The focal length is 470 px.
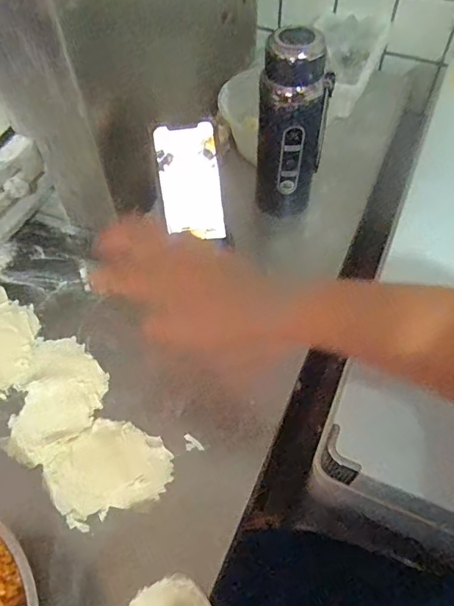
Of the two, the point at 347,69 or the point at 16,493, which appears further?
the point at 347,69

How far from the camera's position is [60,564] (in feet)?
1.385

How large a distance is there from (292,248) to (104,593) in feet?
1.383

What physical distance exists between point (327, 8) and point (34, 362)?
0.767 meters

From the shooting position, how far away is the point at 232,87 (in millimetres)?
709

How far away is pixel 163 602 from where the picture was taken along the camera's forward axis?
1.085 ft

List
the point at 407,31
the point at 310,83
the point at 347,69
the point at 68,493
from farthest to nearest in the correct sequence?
1. the point at 407,31
2. the point at 347,69
3. the point at 310,83
4. the point at 68,493

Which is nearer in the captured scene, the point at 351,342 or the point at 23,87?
the point at 351,342

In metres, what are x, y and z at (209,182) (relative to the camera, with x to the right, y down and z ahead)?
(-0.021, -0.137, 0.540)

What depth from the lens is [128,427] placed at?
1.584 ft

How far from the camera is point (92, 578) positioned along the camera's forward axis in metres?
0.421

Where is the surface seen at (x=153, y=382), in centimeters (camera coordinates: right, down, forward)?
(-7.9, 8.6, 51.3)

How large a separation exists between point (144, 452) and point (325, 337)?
8.30 inches

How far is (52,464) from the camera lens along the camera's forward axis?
46.3 cm

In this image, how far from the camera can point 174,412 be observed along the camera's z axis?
49.5 cm

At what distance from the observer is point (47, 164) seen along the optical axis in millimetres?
548

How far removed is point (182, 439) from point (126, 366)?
104mm

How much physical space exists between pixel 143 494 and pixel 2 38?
43.7cm

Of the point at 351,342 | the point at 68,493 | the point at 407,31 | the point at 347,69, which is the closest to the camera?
the point at 351,342

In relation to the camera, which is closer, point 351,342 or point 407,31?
point 351,342

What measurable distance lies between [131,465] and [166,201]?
28.8 cm

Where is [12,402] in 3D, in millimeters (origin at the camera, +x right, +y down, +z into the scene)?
(-229, 106, 504)

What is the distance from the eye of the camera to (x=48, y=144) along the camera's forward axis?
1.712ft
